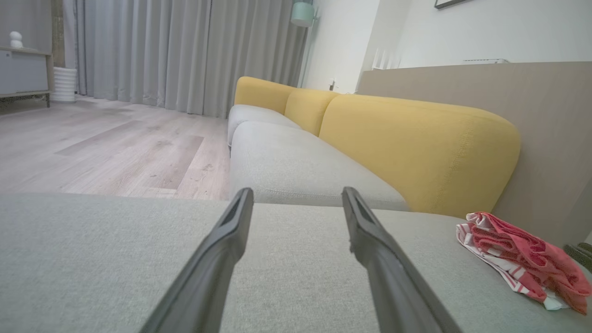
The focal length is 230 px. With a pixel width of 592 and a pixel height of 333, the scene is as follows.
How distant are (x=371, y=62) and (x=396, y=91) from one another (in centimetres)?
56.2

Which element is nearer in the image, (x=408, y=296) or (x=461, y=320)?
(x=408, y=296)

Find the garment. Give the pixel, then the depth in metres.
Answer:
[522,256], 0.334 metres

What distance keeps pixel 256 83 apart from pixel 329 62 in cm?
85.6

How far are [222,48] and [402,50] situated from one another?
2.391m

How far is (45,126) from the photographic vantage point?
154.0 centimetres

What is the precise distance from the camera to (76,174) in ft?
3.486

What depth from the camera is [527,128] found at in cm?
74.7

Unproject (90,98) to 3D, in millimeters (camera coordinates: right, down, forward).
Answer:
(-2585, -989, 2754)

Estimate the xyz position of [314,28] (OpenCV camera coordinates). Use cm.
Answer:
(25.7, -201.5, 304.1)

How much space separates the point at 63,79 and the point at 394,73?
3.064 metres

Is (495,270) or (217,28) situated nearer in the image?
(495,270)

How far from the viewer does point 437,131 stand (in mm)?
755

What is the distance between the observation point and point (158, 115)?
266.3cm

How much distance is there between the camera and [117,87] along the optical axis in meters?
2.907

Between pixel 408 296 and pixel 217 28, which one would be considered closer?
pixel 408 296

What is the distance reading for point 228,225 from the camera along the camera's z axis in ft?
0.272

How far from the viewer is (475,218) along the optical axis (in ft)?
1.344
